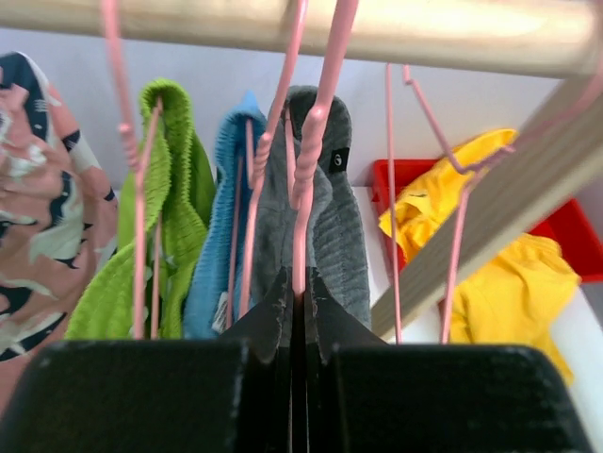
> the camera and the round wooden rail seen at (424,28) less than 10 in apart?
Yes.
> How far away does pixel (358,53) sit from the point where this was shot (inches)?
Around 5.5 in.
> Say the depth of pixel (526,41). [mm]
Around 148 mm.
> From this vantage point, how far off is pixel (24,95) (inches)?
Around 12.8 in.
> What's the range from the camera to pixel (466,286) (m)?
Around 0.638 m.
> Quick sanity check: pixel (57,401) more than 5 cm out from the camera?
No.
